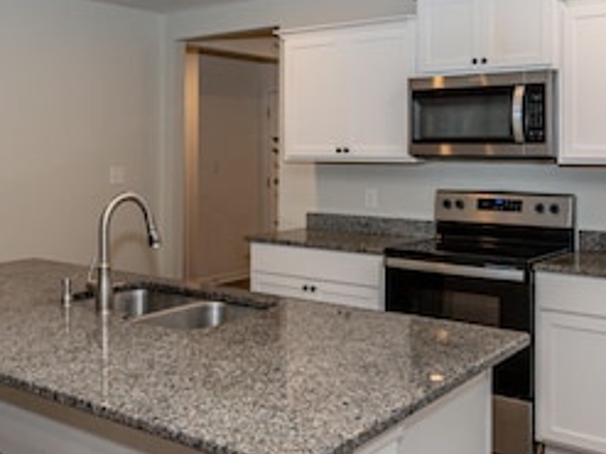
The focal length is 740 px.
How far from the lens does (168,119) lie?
546cm

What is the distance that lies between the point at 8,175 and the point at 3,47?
785 mm

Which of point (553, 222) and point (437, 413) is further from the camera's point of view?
point (553, 222)

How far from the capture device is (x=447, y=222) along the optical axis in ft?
13.5

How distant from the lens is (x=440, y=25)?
370 cm

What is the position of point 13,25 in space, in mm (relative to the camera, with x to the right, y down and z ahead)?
(-1803, -1256, 4444)

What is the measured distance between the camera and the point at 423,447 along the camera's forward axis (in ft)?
5.83

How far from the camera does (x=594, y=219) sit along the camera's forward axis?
145 inches

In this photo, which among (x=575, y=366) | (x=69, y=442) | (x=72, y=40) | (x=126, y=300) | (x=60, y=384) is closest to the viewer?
(x=60, y=384)

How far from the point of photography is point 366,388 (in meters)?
1.59

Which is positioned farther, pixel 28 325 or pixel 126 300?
pixel 126 300

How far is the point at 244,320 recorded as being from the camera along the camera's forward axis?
2.28 m

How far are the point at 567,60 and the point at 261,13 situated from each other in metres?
2.22

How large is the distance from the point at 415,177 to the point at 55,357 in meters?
2.87

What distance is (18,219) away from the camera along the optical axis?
15.0ft

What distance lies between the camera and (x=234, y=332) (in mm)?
2074

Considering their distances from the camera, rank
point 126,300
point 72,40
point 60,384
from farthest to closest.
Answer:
point 72,40 → point 126,300 → point 60,384

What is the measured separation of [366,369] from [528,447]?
1974 mm

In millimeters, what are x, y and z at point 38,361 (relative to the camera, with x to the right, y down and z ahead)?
(-627, 311, 1773)

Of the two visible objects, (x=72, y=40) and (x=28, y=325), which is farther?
(x=72, y=40)

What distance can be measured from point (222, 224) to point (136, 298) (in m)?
4.63

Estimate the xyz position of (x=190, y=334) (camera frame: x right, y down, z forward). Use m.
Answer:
(-0.31, 0.29, 2.05)

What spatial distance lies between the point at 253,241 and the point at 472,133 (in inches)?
56.0
